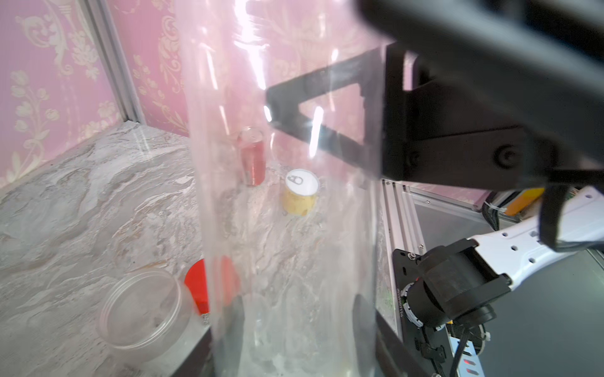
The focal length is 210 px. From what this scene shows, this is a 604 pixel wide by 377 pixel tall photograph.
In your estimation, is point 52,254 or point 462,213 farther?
point 462,213

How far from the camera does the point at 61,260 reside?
0.318 meters

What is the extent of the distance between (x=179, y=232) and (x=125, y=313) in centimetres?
20.3

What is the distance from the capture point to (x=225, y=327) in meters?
0.074

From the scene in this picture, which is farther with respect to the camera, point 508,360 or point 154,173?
point 154,173

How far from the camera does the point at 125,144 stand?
51.0cm

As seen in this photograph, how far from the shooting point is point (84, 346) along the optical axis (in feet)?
0.852

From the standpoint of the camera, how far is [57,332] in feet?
0.865

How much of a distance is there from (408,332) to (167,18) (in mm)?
728

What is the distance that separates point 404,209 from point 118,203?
620 mm

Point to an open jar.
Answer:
[143, 306]

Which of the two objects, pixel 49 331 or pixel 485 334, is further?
pixel 485 334

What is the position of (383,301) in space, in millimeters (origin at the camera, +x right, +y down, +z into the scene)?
(144, 187, 363)

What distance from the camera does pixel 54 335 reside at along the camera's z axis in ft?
0.858

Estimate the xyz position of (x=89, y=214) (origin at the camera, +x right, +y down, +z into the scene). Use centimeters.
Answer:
(-37.3, 4.9, 37.5)

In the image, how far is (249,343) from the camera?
0.092m

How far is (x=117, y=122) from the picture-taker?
58.1cm

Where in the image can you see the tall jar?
[287, 261]

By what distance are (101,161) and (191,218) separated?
256mm

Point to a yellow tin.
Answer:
(300,192)
